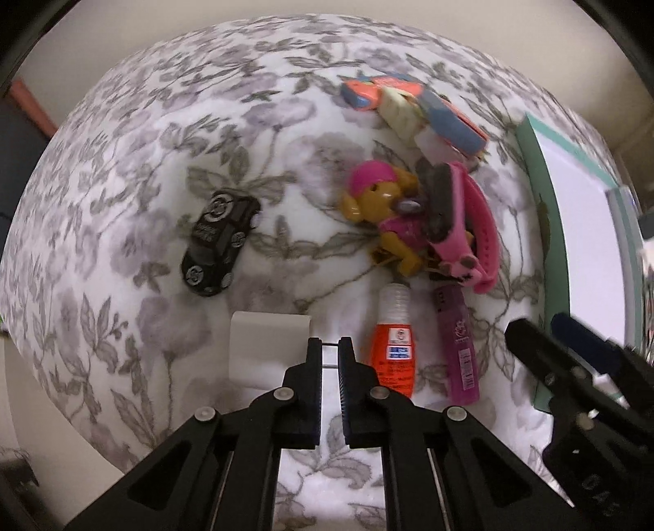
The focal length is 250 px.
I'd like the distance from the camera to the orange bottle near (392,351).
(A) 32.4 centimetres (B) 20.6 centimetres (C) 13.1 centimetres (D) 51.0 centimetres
C
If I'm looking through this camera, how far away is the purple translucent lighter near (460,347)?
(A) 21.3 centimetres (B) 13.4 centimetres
B
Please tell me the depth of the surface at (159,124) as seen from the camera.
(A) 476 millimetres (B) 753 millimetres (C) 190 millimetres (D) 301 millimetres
C
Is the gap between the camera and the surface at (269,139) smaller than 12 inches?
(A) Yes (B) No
A
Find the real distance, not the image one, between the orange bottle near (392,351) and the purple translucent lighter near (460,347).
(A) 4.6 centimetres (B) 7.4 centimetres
A
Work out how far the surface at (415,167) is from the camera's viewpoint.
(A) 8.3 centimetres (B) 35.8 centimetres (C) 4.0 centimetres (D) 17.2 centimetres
D
